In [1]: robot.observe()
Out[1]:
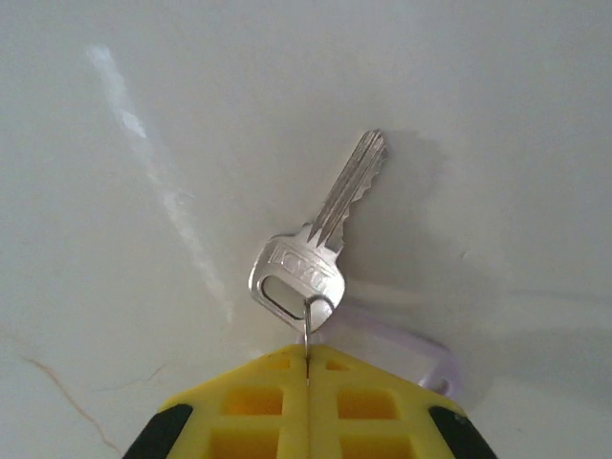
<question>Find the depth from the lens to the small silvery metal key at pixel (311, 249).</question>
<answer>10.0 cm</answer>
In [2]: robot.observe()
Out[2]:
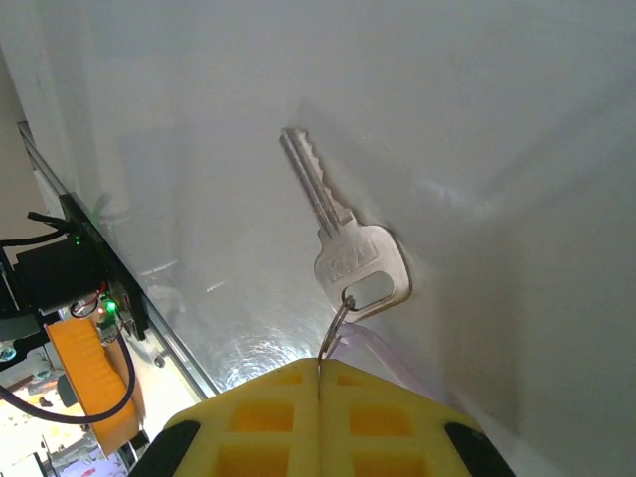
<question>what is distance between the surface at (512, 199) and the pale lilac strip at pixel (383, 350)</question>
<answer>5.6 cm</answer>
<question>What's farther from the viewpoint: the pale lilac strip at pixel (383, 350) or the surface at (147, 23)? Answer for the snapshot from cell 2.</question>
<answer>The surface at (147, 23)</answer>
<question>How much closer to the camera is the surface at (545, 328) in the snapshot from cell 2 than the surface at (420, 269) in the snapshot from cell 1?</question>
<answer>3.0 cm</answer>
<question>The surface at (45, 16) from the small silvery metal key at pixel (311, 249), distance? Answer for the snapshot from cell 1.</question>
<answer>8.7 cm</answer>
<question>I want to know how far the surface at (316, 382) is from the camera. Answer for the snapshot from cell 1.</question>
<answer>7.2 cm</answer>
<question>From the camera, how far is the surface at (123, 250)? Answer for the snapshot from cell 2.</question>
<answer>31.8 cm</answer>
